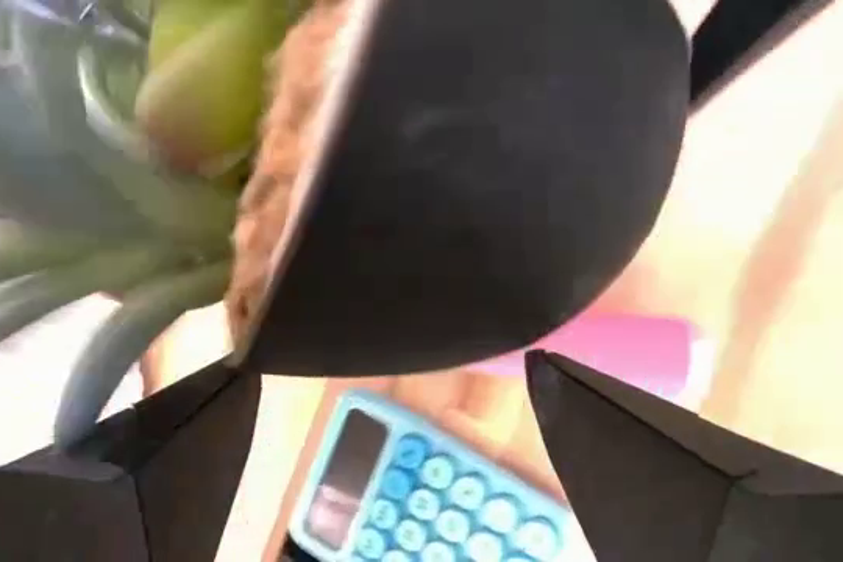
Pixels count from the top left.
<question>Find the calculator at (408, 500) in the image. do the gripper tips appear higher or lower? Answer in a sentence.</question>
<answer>The gripper tips are higher in the image.</answer>
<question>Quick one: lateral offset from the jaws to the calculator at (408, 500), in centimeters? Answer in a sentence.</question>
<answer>For the fingers to line up with the calculator at (408, 500), the hand should shift 2.5 cm to the right.</answer>
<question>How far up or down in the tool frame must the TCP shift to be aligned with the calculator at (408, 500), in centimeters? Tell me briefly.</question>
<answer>It's 18.7 cm down in the gripper's frame.</answer>
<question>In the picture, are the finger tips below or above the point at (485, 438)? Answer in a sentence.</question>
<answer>The finger tips appear above the point at (485, 438) in the picture.</answer>
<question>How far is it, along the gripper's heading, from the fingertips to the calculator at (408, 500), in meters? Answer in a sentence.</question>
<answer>For the fingertips to be even with the calculator at (408, 500), the arm must advance 0.165 m.</answer>
